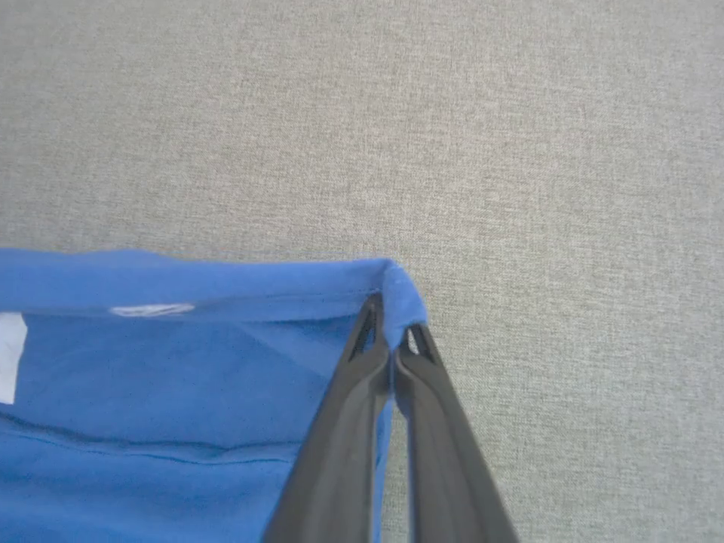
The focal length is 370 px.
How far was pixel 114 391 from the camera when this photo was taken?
16.5cm

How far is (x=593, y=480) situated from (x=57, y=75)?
1.133 feet

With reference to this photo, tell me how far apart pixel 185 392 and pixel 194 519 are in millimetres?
49

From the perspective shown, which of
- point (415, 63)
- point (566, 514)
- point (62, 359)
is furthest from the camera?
point (415, 63)

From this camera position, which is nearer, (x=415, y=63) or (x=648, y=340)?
(x=648, y=340)

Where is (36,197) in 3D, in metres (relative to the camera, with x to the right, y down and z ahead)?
(-0.170, -0.038, 0.195)

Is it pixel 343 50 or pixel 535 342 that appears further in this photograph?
pixel 343 50

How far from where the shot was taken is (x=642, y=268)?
165 mm

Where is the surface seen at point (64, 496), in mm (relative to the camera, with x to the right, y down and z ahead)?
(-122, 92, 152)

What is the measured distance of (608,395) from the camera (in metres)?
0.15

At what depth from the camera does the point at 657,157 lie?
0.18 m

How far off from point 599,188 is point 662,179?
33 mm

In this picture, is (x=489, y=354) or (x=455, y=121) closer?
(x=489, y=354)

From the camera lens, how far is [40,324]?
0.572 feet

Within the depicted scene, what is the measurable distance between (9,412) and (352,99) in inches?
8.68

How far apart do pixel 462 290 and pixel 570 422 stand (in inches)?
2.80

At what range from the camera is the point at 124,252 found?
0.18 meters

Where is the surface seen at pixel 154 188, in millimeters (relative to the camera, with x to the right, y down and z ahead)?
(-105, -42, 190)

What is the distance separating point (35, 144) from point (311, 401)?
0.21 meters

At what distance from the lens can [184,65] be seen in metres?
0.21

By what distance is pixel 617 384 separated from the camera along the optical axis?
15.5 cm

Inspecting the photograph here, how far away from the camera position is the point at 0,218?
0.637 feet

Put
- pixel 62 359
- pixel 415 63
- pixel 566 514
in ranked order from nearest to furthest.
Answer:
1. pixel 566 514
2. pixel 62 359
3. pixel 415 63
